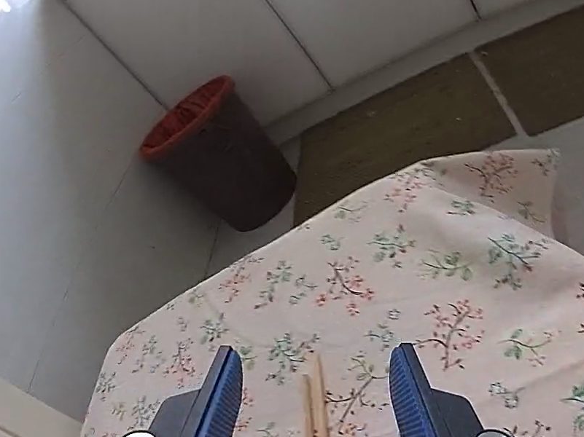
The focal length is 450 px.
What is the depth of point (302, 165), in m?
1.098
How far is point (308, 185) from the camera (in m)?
1.034
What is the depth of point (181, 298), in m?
0.519
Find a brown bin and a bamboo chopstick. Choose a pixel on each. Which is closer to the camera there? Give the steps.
Brown bin: at (209, 143), depth ≈ 87.5 cm
Bamboo chopstick: at (310, 432), depth ≈ 31.9 cm
Compare the depths: 31.9 < 87.5
Closer: bamboo chopstick
